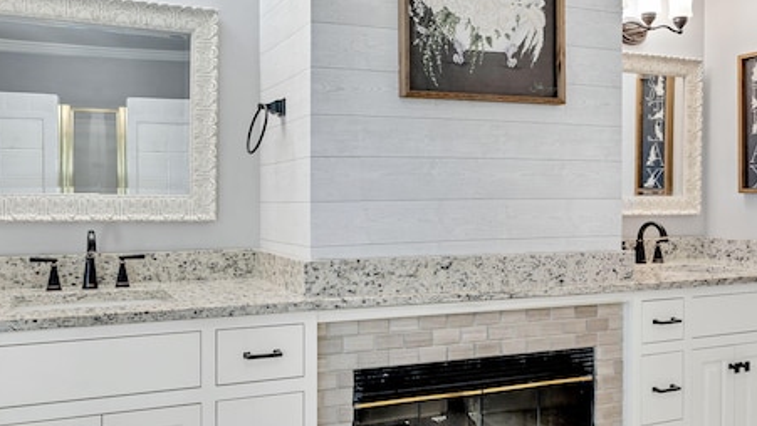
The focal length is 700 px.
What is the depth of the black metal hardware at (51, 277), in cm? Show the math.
Endpoints: (46, 256), (46, 291)
True size ≈ 11.7 cm
Apparent size = 291 - 256 = 35 px
Distance = focal length × true size / apparent size = 700 × 11.7 / 35 = 234.0 cm
